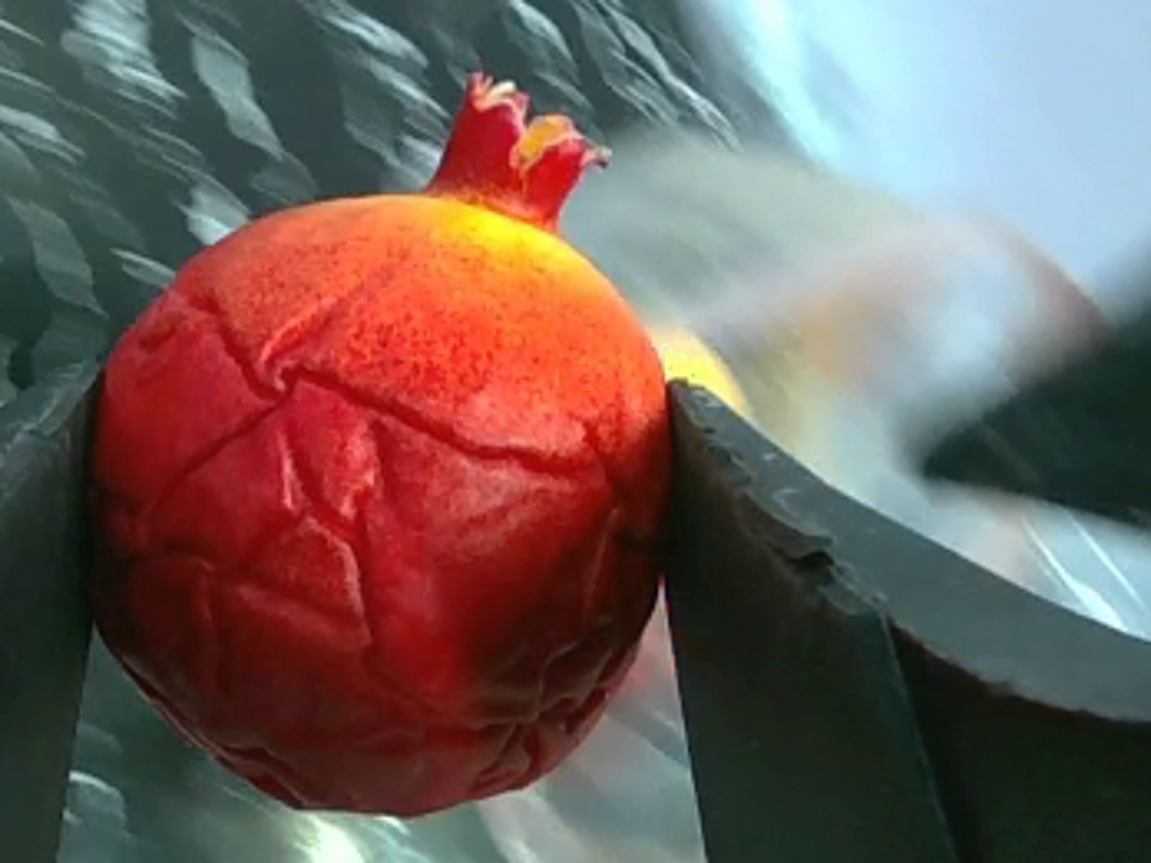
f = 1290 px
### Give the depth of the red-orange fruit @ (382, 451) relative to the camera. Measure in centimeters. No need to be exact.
Approximately 12 cm.

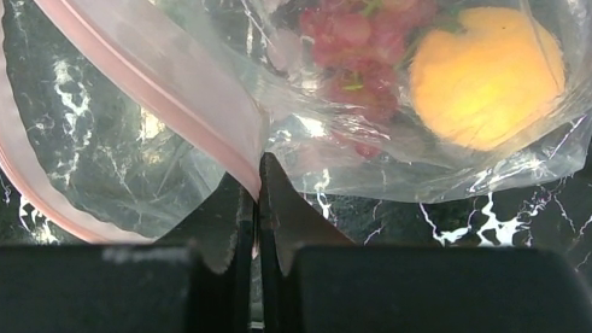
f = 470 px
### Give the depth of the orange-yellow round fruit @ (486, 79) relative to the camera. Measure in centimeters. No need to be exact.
Approximately 30 cm.

